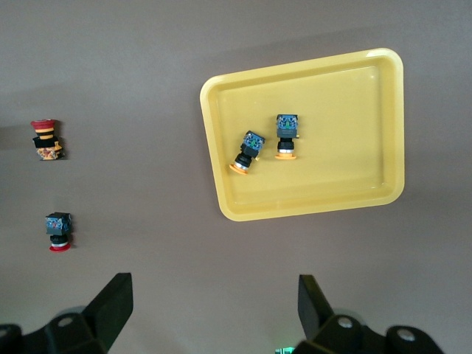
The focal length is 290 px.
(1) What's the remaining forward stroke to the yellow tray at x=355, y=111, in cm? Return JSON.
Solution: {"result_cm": 35.3}
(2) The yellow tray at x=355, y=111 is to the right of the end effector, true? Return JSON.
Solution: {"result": true}
